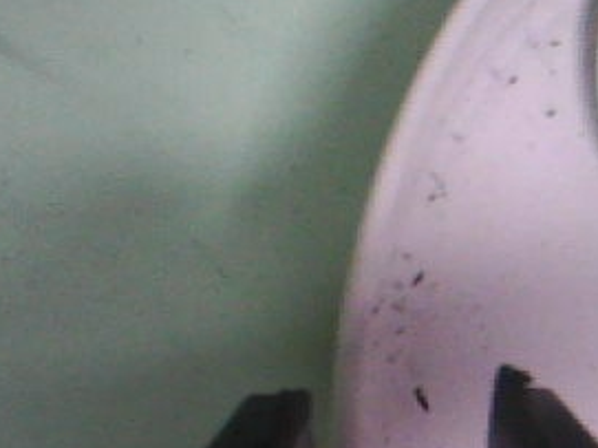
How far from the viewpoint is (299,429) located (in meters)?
0.111

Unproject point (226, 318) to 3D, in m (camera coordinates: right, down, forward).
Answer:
(-0.010, 0.014, 0.159)

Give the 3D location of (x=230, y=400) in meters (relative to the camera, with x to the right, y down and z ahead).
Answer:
(-0.010, 0.026, 0.159)

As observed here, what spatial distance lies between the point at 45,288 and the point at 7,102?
0.025m

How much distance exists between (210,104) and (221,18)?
13mm

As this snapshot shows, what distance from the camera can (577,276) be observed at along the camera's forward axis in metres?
0.180

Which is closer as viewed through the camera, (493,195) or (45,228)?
(45,228)

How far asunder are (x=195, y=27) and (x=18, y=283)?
0.044 meters

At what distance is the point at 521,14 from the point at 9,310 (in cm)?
8.8

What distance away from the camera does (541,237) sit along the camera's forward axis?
0.178m

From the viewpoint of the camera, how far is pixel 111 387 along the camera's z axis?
0.152m

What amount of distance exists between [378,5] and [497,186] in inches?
1.37

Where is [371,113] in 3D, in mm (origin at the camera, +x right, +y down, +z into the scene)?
(11, -17, 170)

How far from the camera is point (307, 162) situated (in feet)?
0.542

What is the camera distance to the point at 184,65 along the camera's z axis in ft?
0.522

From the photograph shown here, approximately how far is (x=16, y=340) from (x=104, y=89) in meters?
0.036

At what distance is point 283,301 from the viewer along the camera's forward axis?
0.162m

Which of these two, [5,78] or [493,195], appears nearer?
[5,78]

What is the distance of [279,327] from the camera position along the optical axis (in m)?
0.162

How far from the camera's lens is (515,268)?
175 mm
